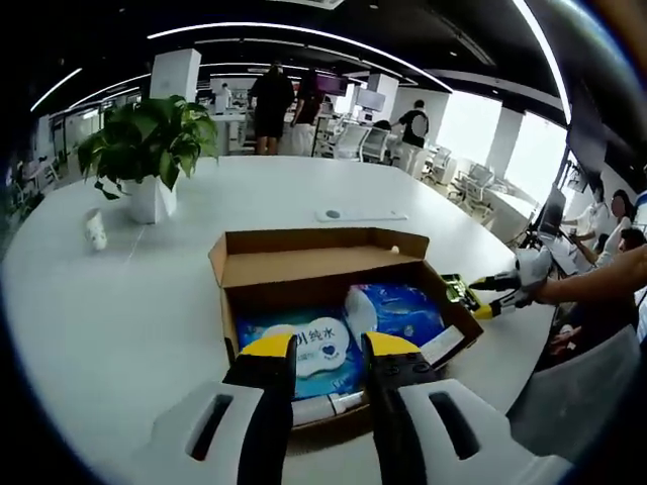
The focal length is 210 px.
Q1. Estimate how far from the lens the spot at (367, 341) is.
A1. Somewhere near 9.5 centimetres.

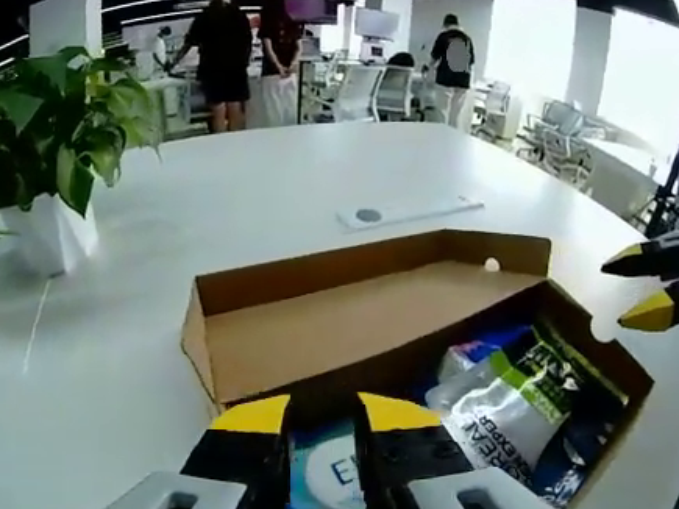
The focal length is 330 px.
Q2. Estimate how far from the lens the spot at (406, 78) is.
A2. Somewhere near 293.5 centimetres.

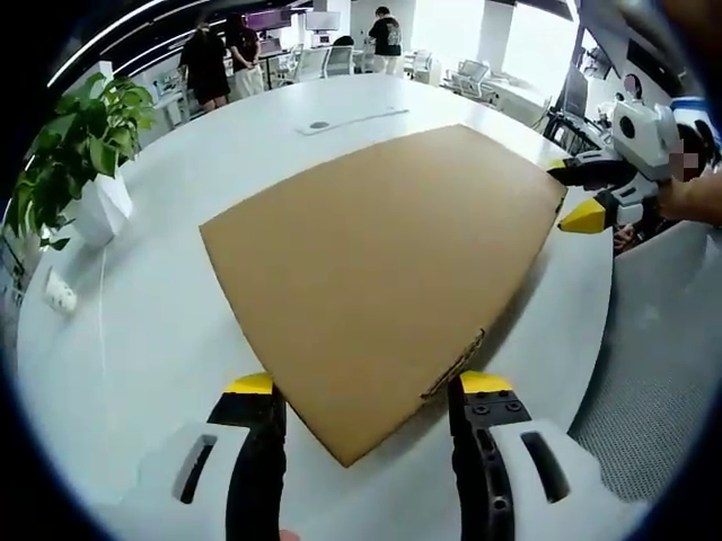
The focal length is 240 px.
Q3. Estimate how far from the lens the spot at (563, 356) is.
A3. Somewhere near 17.2 centimetres.

